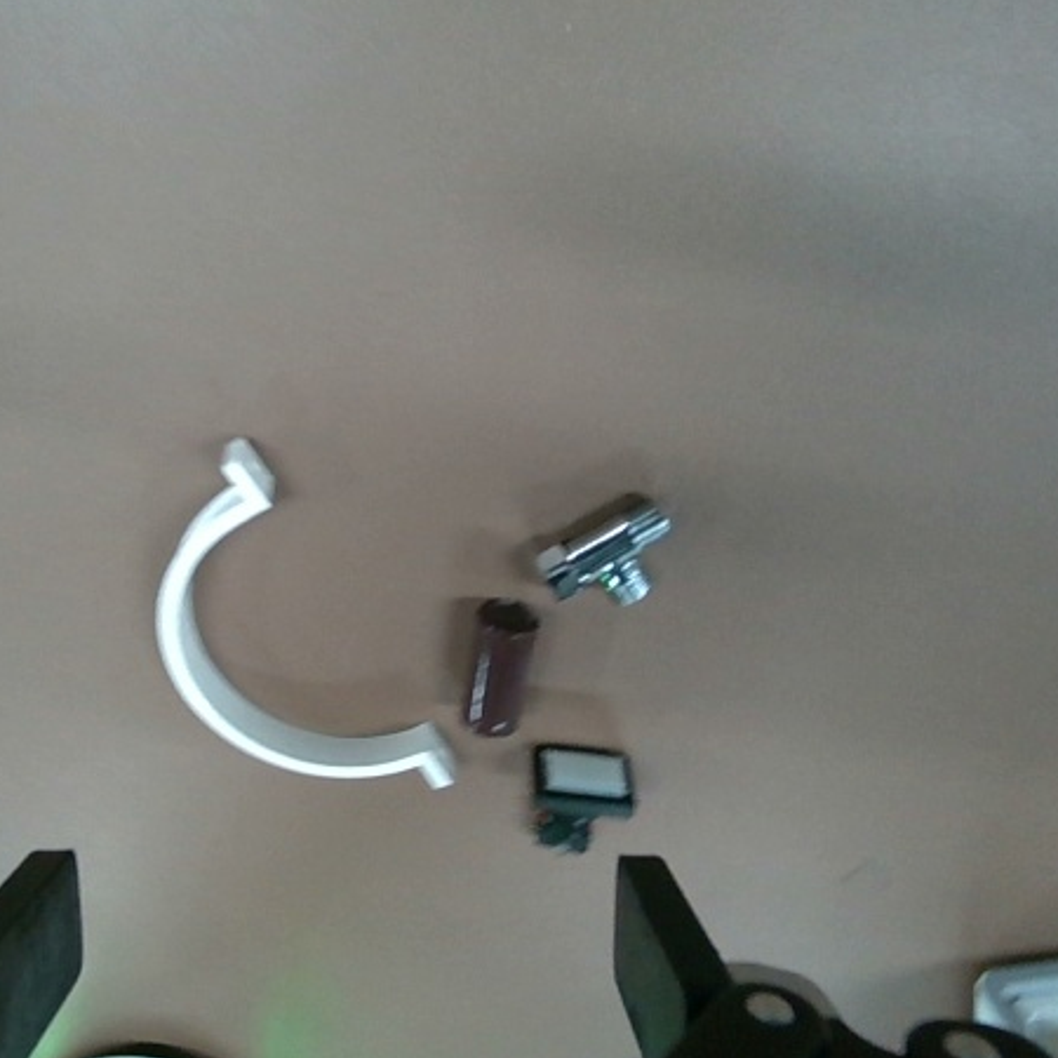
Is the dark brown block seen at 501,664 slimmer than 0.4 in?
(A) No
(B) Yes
(A) No
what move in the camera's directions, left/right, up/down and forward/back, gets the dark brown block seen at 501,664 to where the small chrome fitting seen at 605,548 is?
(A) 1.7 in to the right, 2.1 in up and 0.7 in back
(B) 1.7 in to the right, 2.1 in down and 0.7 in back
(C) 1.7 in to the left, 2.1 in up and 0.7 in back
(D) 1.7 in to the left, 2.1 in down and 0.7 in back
(A) 1.7 in to the right, 2.1 in up and 0.7 in back
